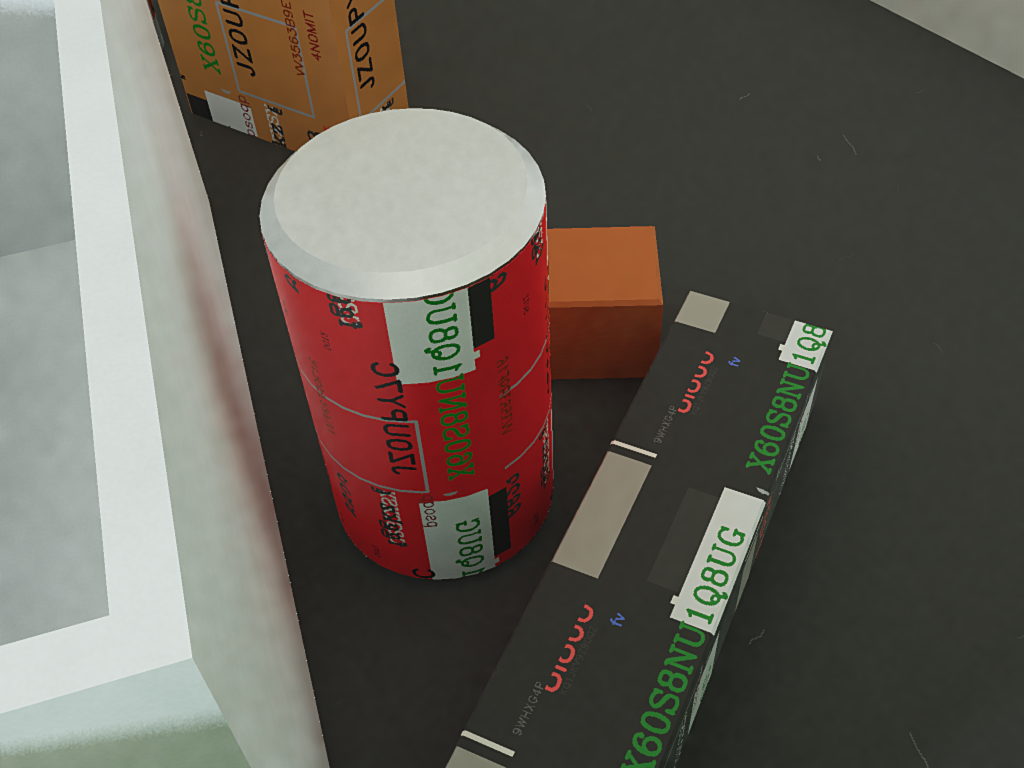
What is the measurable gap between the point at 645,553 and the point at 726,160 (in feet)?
0.69

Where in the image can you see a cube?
(603, 302)

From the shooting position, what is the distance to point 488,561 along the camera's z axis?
1.075 feet

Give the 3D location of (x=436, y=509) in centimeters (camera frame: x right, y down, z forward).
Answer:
(-2.0, 3.3, 30.3)

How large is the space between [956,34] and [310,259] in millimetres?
365

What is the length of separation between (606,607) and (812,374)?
0.324 ft

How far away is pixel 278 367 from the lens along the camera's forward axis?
15.45 inches

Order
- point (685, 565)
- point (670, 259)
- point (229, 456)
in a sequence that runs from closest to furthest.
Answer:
1. point (229, 456)
2. point (685, 565)
3. point (670, 259)

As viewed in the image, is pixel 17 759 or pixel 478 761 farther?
pixel 478 761

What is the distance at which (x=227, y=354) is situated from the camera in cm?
32.5

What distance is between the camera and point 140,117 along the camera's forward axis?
24.8cm

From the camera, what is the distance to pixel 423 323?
0.820 ft

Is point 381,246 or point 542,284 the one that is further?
point 542,284

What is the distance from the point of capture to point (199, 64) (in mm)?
463

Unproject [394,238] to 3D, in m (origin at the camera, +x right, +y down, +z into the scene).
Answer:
(-0.026, -0.032, 0.250)

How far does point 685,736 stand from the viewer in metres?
0.29

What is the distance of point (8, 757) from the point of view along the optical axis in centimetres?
13.5

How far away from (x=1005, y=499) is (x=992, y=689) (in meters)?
0.06
